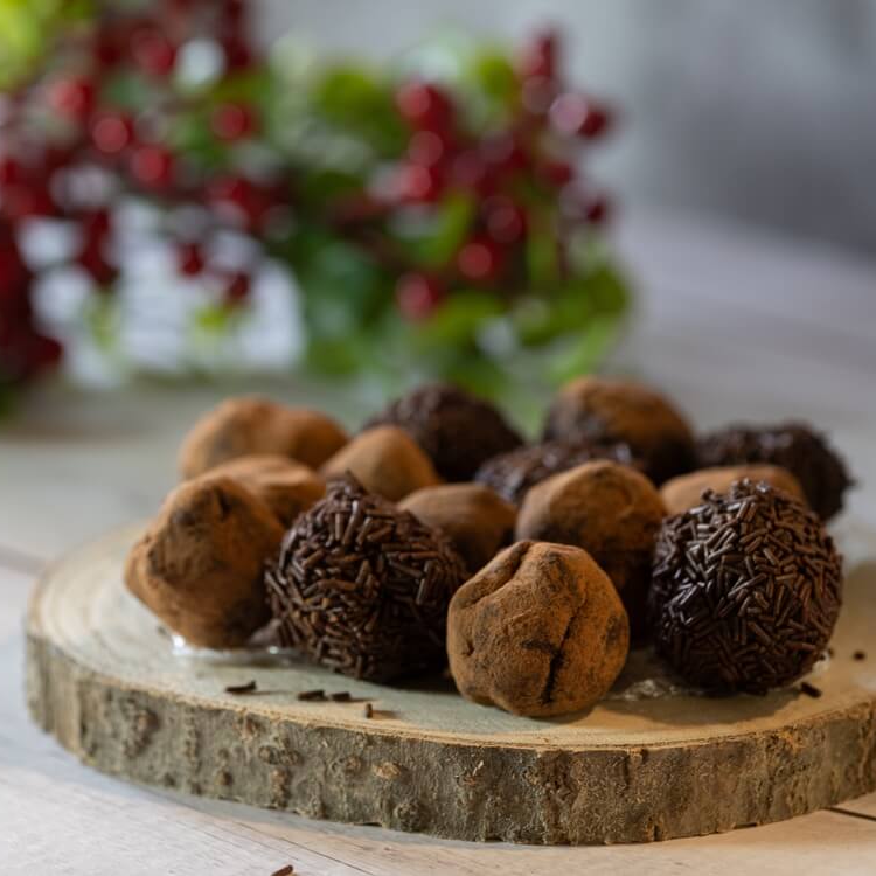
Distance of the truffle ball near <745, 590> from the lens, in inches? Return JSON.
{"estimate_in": 16.8}
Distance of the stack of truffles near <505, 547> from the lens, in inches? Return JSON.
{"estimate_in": 17.9}
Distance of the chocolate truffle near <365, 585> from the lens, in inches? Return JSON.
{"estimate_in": 17.0}
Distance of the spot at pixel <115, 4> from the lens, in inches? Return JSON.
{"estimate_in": 25.9}
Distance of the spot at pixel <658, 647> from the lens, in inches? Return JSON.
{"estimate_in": 17.3}
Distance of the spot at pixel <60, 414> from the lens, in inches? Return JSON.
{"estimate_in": 25.8}
